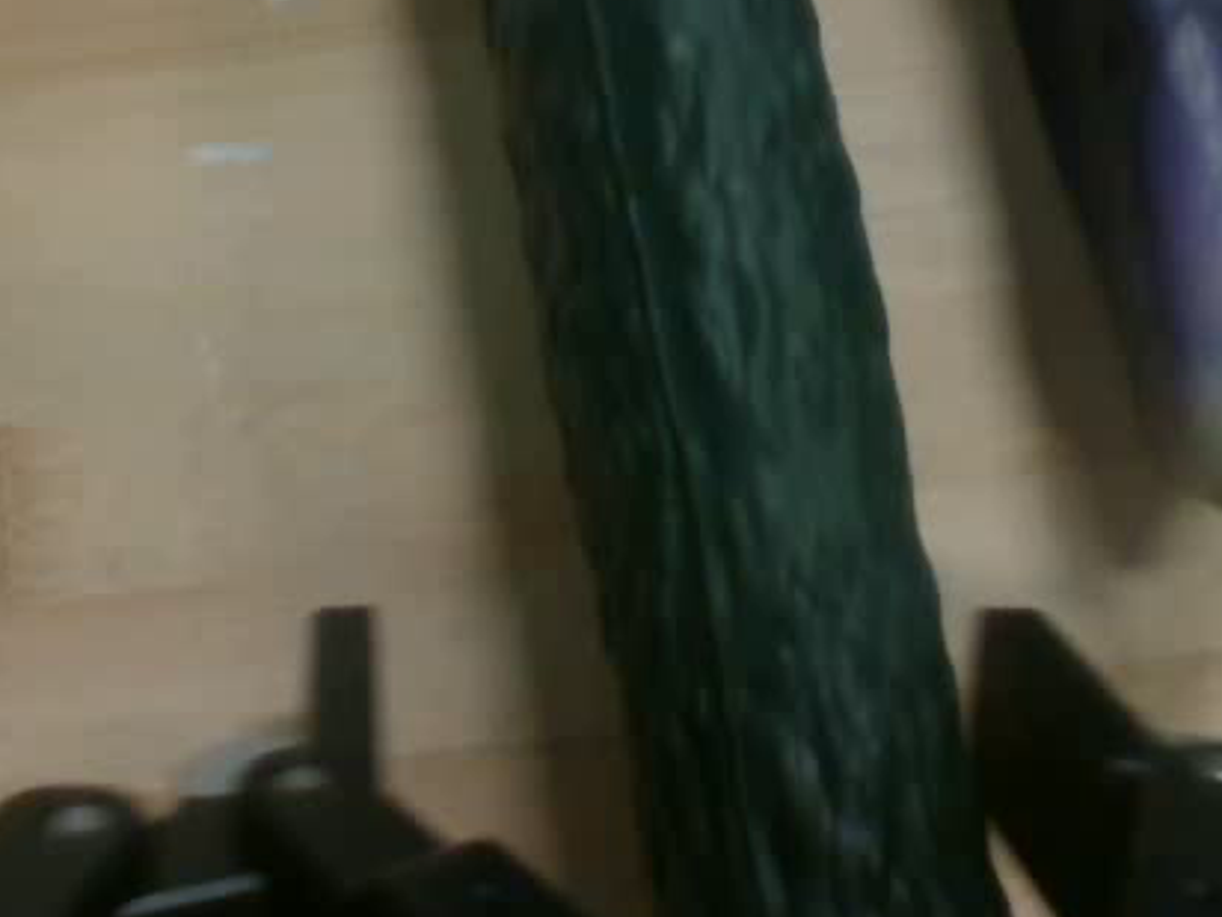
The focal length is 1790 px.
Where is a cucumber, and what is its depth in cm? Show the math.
Pixel: (713, 304)
Edge pixels: (542, 324), (871, 258)
Span in the image = √((871 - 542)² + (324 - 258)²) = 336 px
Physical span ≈ 3.5 cm
Depth = focal length · physical span / span in the image = 1790 · 3.5 / 336 = 18.6 cm
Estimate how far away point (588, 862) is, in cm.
20.7
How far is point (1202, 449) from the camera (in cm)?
19.3
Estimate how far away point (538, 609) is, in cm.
21.7
